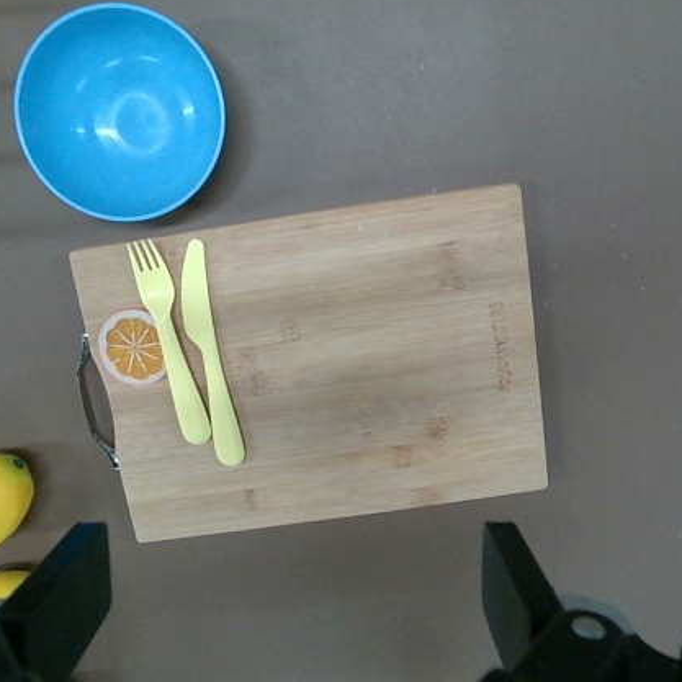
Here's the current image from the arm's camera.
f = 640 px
how much further forward from the gripper tips to the orange near (130, 347)
roughly 30.5 cm
What forward distance along the approach axis separates the fingertips from the yellow utensil near (156, 285)?
roughly 29.9 cm
L/R offset to the orange near (130, 347) from the tips?
14.4 cm to the left
Determine the left-right offset of the yellow utensil near (156, 285) from the fingertips.
12.1 cm to the left
